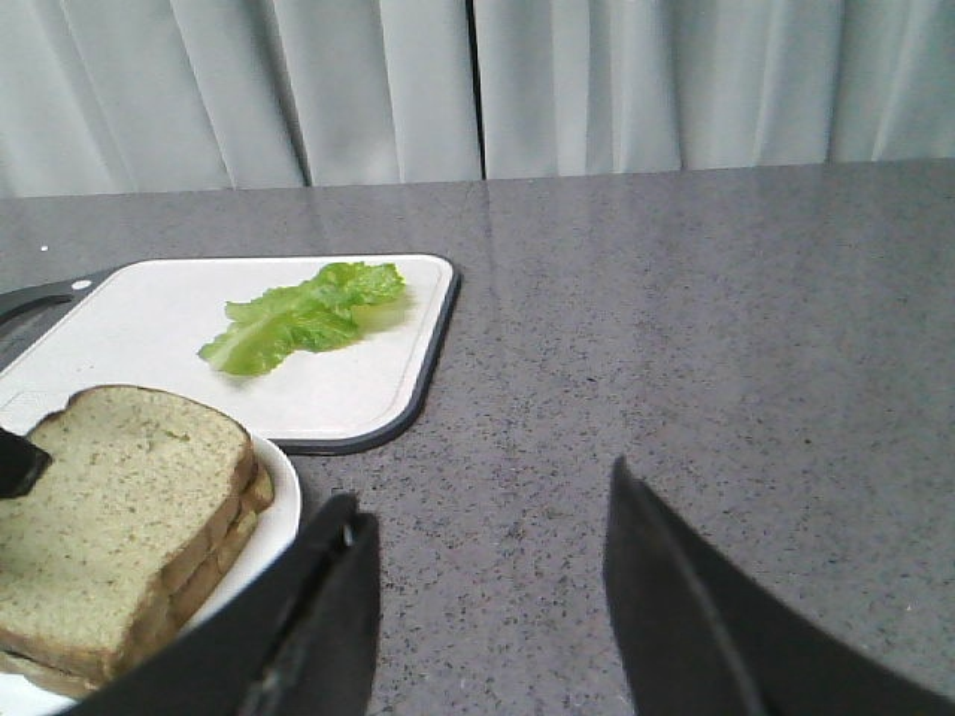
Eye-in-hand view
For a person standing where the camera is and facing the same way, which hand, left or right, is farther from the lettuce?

Right

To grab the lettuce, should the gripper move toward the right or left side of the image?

Left

